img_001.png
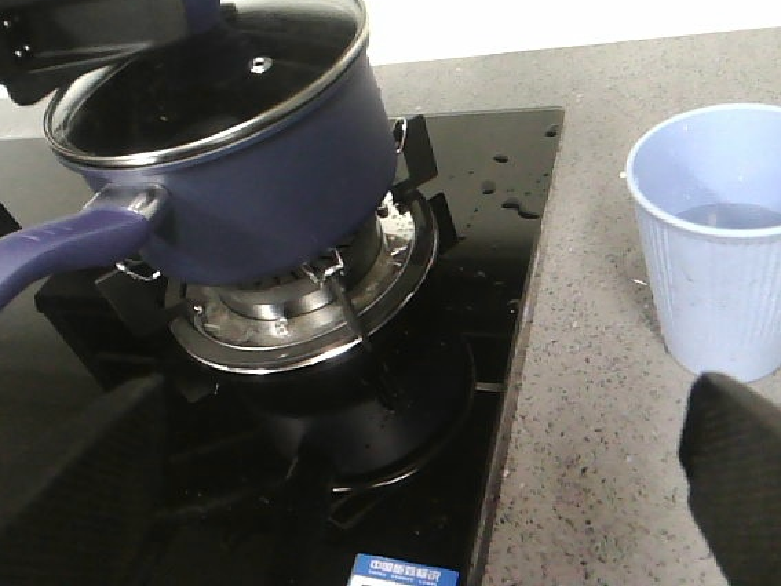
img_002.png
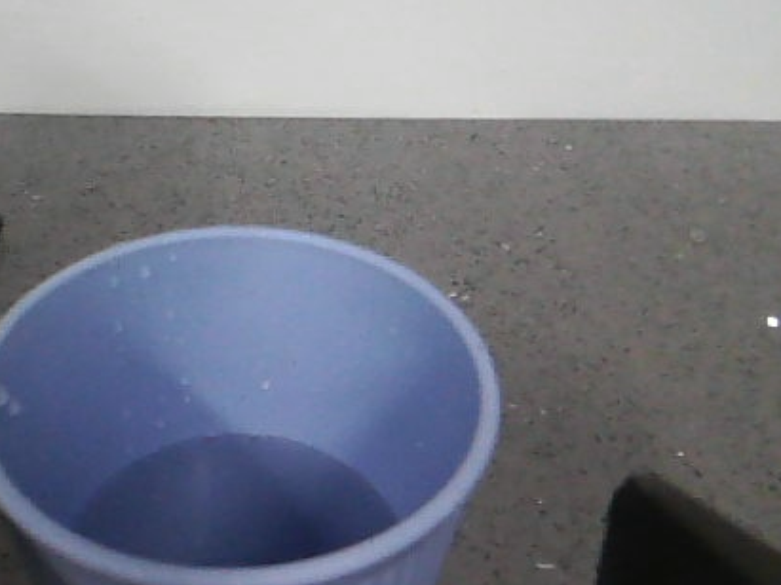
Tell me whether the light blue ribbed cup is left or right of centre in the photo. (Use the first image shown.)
right
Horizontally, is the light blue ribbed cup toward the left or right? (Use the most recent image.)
left
